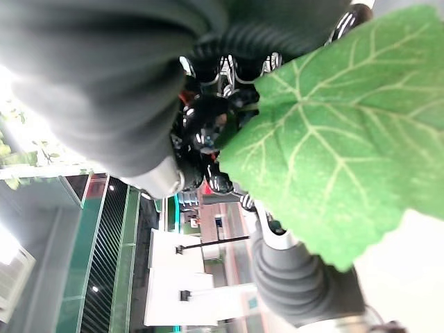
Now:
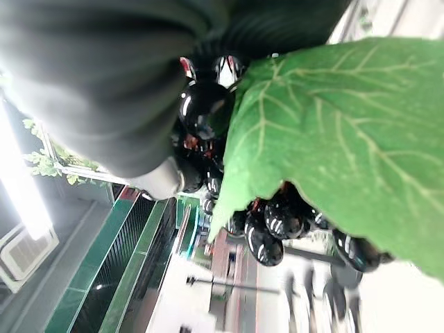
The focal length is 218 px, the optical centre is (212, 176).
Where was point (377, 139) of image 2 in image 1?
moved
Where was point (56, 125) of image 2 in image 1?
on the gripper
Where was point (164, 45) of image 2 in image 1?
on the gripper
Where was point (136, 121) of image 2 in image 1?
on the gripper
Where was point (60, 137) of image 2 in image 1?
on the gripper
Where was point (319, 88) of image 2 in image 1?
moved
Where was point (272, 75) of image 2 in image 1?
moved
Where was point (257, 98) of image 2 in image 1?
moved
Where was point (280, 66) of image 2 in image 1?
moved
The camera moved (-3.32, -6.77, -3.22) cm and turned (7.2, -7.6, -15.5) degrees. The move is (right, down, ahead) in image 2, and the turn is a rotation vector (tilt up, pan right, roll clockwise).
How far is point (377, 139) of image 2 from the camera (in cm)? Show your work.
Same point in image 1: it moved, so can't triangulate
Depth ≈ 5.3 cm
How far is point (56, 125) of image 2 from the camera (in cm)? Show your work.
Same point in image 1: it moves with the camera, so can't triangulate
Depth ≈ 5.9 cm
